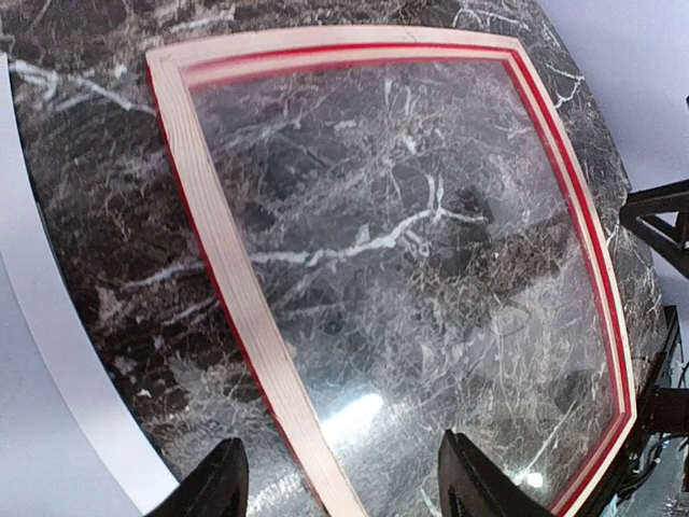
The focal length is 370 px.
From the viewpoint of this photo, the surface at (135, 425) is 0.137 metres away.
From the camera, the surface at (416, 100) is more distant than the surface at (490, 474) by 0.176 metres.
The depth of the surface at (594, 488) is 0.277 metres.
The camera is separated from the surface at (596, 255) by 0.313 metres.
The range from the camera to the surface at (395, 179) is 0.221 metres.
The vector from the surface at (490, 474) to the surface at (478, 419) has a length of 0.181 metres.
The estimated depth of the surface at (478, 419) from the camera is 0.221 metres.
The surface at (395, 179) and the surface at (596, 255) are 0.252 metres apart.
